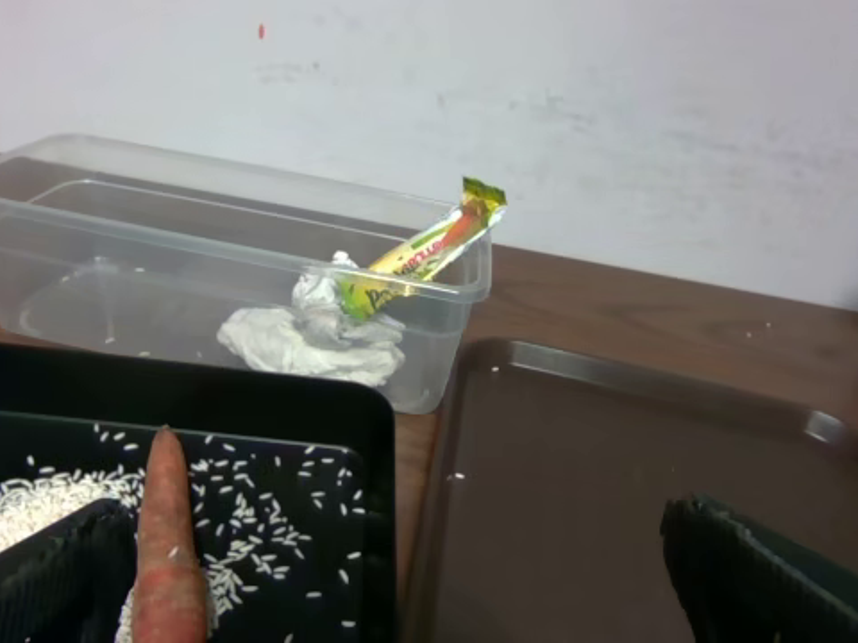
Next target the carrot at (174, 588): what gripper-frame move gets the fingertips there?
Answer: left 84 millimetres, then down 116 millimetres, then forward 82 millimetres
